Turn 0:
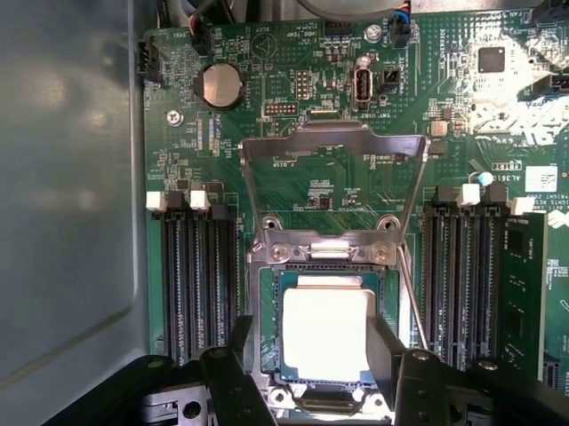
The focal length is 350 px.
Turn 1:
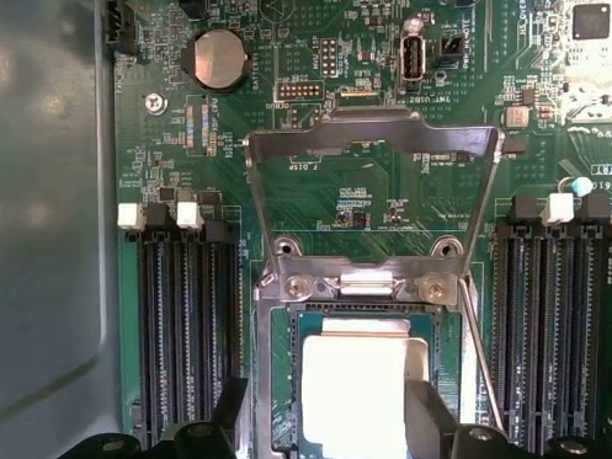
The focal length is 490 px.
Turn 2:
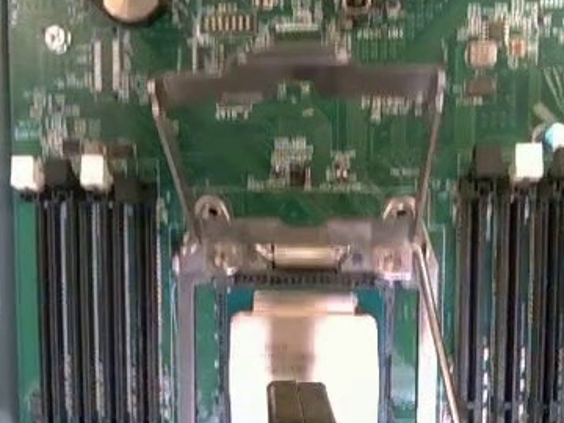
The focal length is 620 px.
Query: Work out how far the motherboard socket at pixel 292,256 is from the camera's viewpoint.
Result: ~17.8 cm.
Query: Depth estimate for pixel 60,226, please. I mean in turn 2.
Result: ~18.5 cm.
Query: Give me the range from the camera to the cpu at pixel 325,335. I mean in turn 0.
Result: ~16.3 cm.
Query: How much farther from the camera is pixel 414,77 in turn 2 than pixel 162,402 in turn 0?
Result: 9.1 cm.
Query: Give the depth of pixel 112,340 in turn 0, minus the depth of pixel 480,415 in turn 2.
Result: -2.7 cm.
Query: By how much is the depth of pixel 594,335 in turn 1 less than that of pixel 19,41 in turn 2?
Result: 2.7 cm.
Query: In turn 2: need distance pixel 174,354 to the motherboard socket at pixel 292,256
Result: ~4.9 cm.
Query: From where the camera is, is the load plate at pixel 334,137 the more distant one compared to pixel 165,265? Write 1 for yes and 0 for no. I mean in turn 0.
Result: 0
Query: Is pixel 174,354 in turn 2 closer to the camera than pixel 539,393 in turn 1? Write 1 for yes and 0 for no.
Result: 0
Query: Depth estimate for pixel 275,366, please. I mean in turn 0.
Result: ~17.1 cm.
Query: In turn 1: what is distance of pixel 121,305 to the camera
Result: ~17.9 cm.
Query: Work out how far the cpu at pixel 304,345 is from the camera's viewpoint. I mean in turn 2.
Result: ~17.8 cm.
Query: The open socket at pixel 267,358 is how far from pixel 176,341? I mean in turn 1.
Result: ~3.4 cm.
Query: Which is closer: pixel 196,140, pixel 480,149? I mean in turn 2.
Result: Pixel 480,149.
